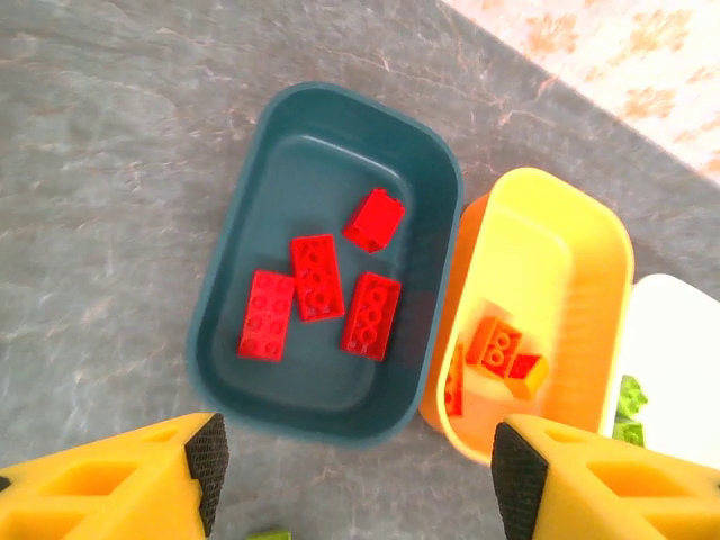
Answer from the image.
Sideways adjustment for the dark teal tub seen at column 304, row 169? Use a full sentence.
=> Taken left-right from the claw, the dark teal tub seen at column 304, row 169 is located 1.9 inches to the left.
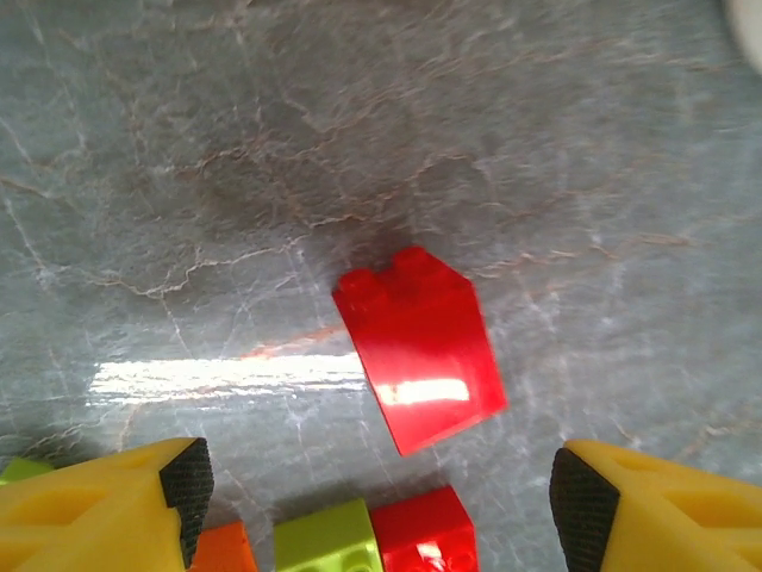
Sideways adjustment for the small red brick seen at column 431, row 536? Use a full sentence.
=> Taken left-right from the claw, the small red brick seen at column 431, row 536 is located 0.7 inches to the right.
